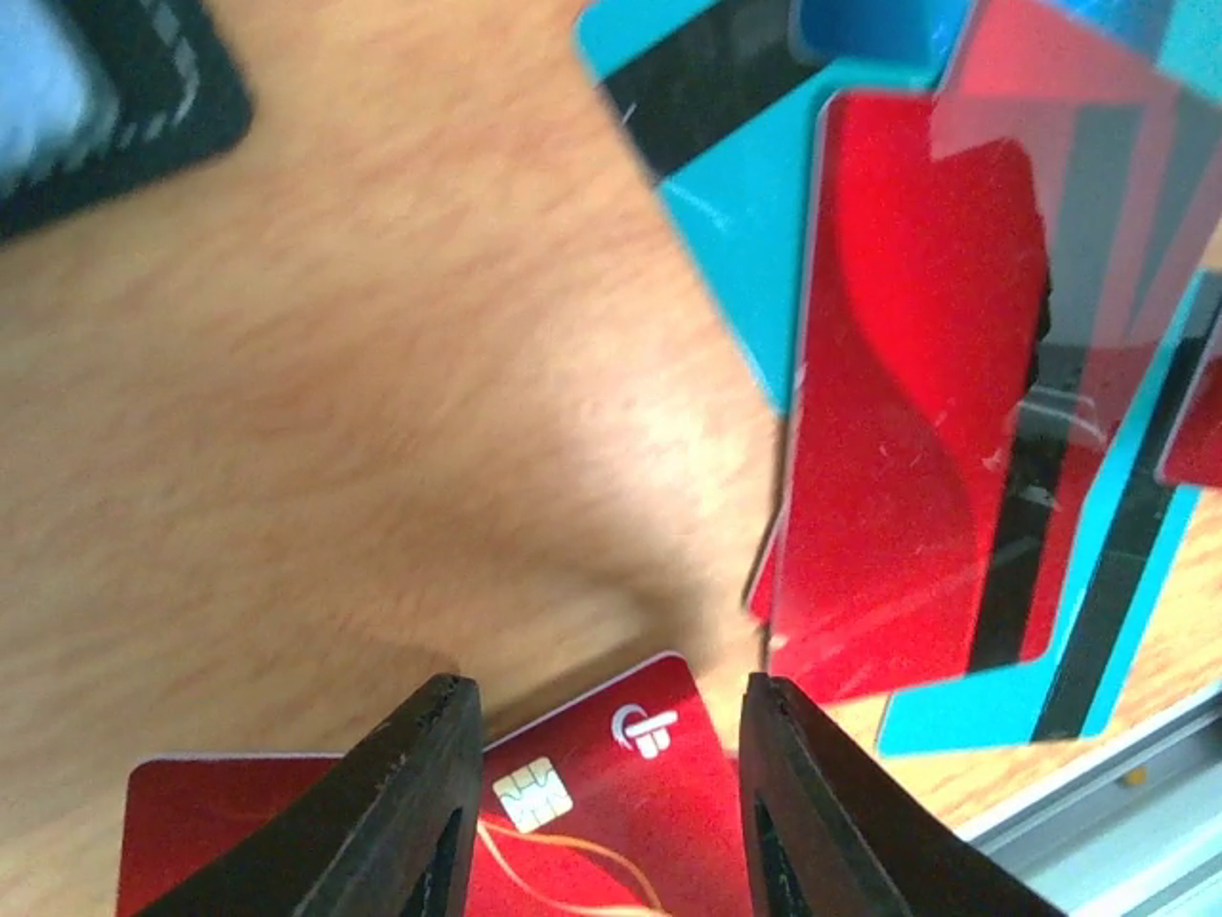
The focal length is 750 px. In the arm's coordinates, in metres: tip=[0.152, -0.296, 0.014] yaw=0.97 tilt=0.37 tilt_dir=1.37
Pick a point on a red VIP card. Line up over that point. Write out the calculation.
Red VIP card: pixel (608, 810)
Where the gripper would land: (595, 690)
Offset right in the image ~ 0.002 m
Offset up in the image ~ -0.018 m
Image right, in the arm's axes = (cos(yaw), sin(yaw)) = (cos(0.97), sin(0.97)) = (0.565, 0.825)
Image up, in the arm's axes = (-sin(yaw), cos(yaw)) = (-0.825, 0.565)
Move = offset right * image right + offset up * image up = 0.002 * (0.565, 0.825) + (-0.018) * (-0.825, 0.565) = (0.016, -0.009) m
Target = tip + move = (0.152, -0.296) + (0.016, -0.009) = (0.168, -0.305) m
Distance to move = sqrt(0.016**2 + (-0.009)**2) = 0.018 m
Lined up already (within 0.02 m)? 0.018 < 0.02, so yes
